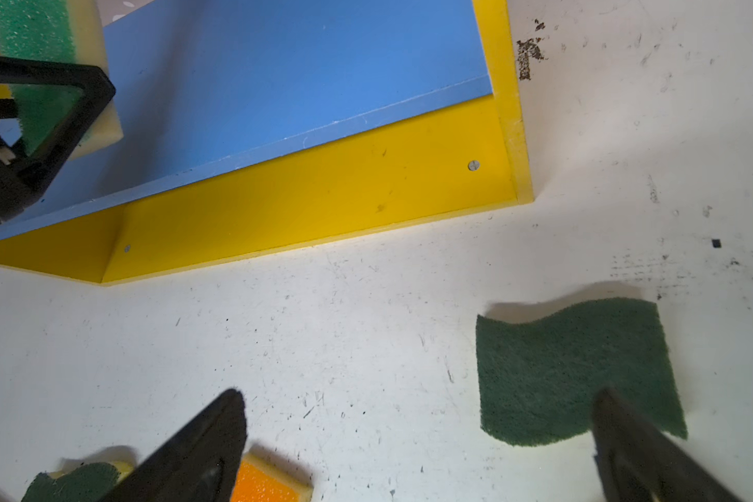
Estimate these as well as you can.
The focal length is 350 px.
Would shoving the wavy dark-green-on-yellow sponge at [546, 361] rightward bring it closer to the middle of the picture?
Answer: no
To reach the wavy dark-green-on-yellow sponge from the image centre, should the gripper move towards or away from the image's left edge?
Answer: away from
